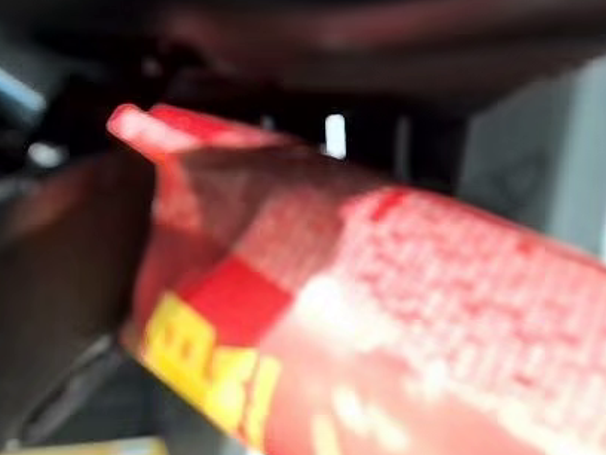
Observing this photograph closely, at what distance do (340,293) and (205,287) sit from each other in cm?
2.5

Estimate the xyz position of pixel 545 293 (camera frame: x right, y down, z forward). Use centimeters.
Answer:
(3.8, 1.0, 6.7)

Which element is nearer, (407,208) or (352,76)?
(352,76)

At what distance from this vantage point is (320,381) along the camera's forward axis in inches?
2.74

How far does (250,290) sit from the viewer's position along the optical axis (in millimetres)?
79

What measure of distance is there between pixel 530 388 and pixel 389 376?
20 millimetres

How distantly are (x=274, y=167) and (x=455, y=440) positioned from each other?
0.187ft

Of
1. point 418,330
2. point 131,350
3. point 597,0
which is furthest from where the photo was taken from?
point 131,350

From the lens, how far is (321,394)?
69mm

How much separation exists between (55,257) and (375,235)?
0.157ft

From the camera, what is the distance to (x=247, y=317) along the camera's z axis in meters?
0.078

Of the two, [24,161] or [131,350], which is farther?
[131,350]

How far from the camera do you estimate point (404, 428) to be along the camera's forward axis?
0.063 m

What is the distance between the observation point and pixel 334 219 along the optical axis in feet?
0.266

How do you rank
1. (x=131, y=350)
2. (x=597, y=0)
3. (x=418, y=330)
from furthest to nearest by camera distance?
(x=131, y=350)
(x=418, y=330)
(x=597, y=0)

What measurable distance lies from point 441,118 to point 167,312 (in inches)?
2.43

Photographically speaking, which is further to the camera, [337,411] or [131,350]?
[131,350]

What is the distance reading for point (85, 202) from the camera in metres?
0.065

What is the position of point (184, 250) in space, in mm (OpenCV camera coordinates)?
(-22, 4, 86)

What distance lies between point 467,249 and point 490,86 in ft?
0.088

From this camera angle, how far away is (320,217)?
3.22 inches

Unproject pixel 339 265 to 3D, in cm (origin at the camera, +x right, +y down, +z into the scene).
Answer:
(0.6, 0.6, 7.6)

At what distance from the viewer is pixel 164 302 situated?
0.281 ft
